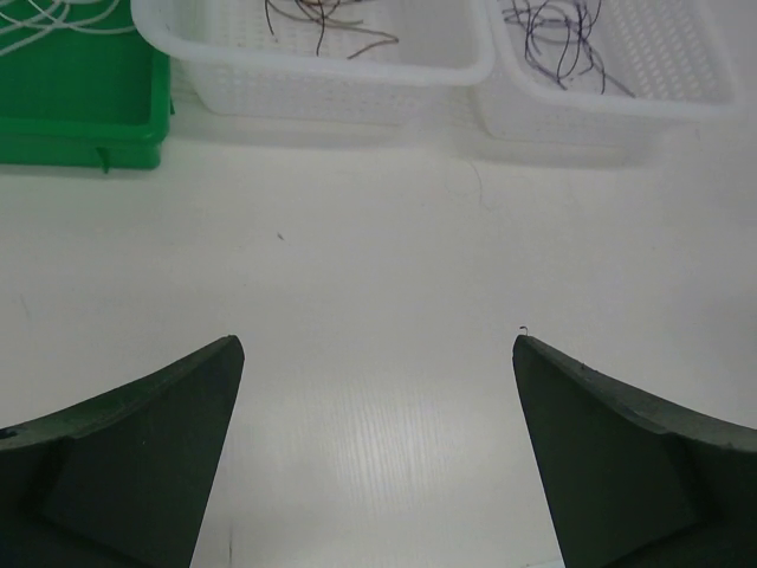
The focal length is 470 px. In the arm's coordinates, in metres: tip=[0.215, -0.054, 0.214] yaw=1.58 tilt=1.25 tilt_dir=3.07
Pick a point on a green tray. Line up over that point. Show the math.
Green tray: at (85, 99)
Spot straight below the gripper: (314, 409)
Gap right in the picture ~ -0.198 m
Gap up in the picture ~ 0.239 m
Picture right, in the arm's axes = (cos(yaw), sin(yaw)) = (cos(1.58), sin(1.58)) = (-0.009, 1.000)
Picture up, in the arm's axes = (-sin(yaw), cos(yaw)) = (-1.000, -0.009)
Move = gap right * picture right + gap up * picture up = -0.198 * (-0.009, 1.000) + 0.239 * (-1.000, -0.009) = (-0.237, -0.200) m
New position = tip + move = (0.215, -0.054) + (-0.237, -0.200) = (-0.022, -0.254) m
Distance to move = sqrt((-0.237)**2 + (-0.200)**2) = 0.310 m
Lined up already (within 0.02 m)? 0.310 >= 0.02, so no
